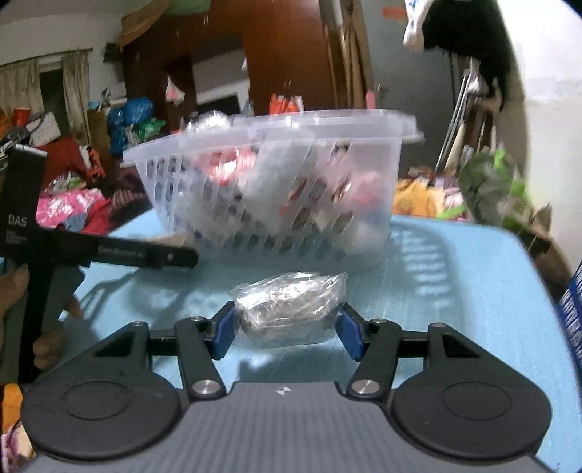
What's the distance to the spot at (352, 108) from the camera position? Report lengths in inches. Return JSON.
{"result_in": 91.2}
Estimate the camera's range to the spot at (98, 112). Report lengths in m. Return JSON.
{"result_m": 2.615}
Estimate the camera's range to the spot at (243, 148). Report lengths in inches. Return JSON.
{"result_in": 7.4}
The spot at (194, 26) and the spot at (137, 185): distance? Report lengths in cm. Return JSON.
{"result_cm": 239.0}
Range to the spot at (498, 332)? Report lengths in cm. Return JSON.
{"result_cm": 14.4}
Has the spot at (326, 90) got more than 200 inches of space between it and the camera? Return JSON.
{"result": false}
